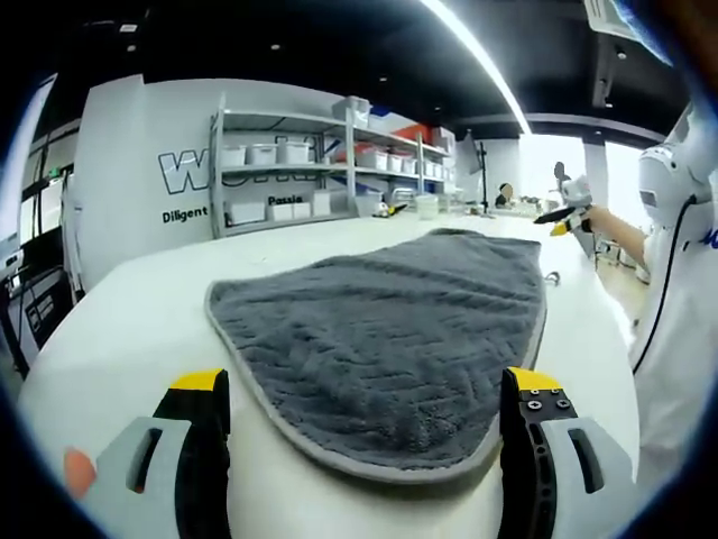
What's the distance between pixel x=249, y=257 and pixel x=318, y=371, in centimetres? Round it.
=> 43
What's the distance between pixel x=193, y=165 and pixel x=563, y=212, in centimetres? Round it.
=> 286
What's the distance between pixel x=548, y=308 and pixel x=375, y=330, in centimetres? Round it.
=> 20
